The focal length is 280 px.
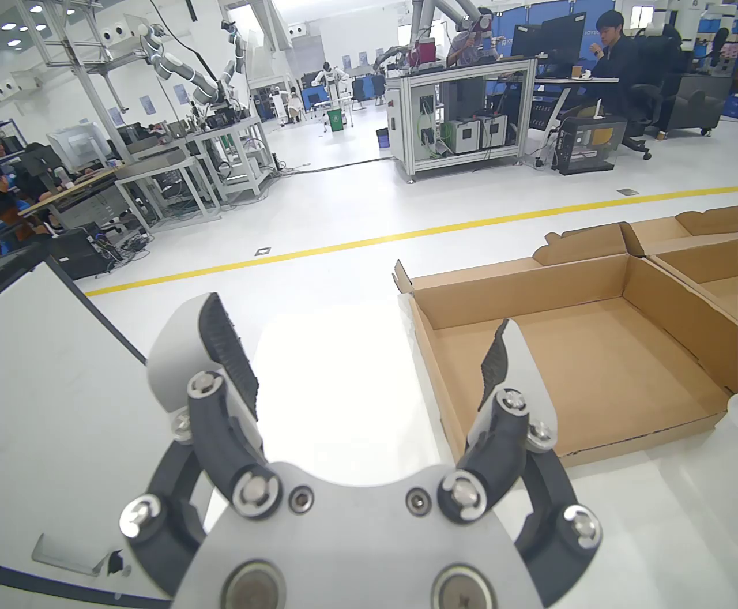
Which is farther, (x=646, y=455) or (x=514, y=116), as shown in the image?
(x=514, y=116)

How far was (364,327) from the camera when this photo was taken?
432 millimetres

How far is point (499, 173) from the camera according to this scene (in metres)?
2.64

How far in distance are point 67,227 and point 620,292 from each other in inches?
155.29

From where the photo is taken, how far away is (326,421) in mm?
326

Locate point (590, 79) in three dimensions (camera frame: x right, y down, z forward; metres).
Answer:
(2.016, -2.002, 2.179)

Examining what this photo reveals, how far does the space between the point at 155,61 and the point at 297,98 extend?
16.643ft

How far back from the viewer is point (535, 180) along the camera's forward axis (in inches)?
94.92

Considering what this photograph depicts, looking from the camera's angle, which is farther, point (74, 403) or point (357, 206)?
point (357, 206)

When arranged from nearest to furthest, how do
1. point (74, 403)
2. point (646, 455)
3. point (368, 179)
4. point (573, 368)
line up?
point (646, 455)
point (573, 368)
point (74, 403)
point (368, 179)

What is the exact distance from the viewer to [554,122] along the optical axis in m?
2.51

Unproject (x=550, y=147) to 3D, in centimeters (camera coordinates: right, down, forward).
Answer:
(184.8, -155.2, 255.5)

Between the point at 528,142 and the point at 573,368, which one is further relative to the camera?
the point at 528,142

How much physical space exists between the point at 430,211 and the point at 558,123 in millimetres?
1662

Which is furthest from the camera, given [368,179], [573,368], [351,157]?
[351,157]

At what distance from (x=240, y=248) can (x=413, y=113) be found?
205.9 centimetres

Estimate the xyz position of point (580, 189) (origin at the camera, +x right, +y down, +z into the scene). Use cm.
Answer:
(181.0, -97.3, 216.1)

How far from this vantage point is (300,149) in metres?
5.12

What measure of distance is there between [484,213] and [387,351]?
2123mm

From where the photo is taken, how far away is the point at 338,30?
526.2 cm

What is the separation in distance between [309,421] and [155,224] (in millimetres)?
4022

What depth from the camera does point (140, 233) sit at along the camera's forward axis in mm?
3099

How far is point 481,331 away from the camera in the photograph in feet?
1.26
